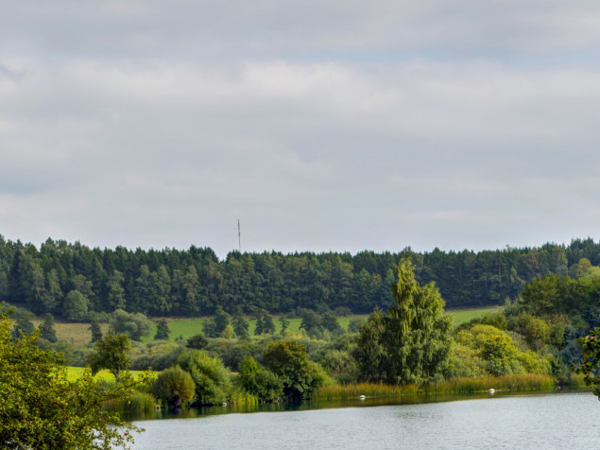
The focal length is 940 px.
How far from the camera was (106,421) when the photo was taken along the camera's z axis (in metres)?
21.7

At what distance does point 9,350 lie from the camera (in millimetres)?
21801

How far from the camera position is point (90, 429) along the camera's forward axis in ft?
70.0

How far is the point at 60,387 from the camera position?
69.5 ft

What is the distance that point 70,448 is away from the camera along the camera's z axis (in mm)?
20327
